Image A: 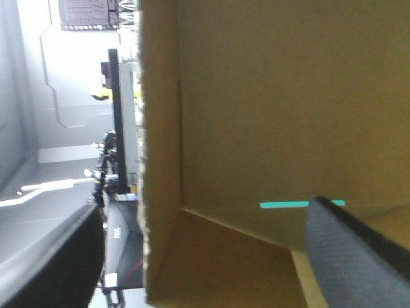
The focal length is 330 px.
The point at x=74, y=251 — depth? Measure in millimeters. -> 96 mm
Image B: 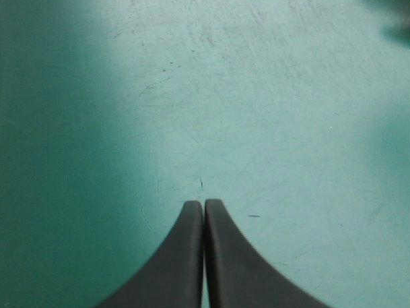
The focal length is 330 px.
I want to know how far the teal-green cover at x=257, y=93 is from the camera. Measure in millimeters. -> 331 mm
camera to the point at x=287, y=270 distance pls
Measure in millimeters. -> 254 mm
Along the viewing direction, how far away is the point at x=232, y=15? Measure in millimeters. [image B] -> 382 mm
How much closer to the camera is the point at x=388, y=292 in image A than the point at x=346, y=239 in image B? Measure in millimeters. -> 194 mm
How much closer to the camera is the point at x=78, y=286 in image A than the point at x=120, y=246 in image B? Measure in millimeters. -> 157 mm
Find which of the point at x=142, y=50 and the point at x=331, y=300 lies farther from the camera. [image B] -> the point at x=142, y=50
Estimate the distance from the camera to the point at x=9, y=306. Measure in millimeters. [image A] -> 66 mm
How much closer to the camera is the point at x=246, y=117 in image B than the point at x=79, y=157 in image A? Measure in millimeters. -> 4014 mm
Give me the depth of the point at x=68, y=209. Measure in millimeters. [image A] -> 3415 mm
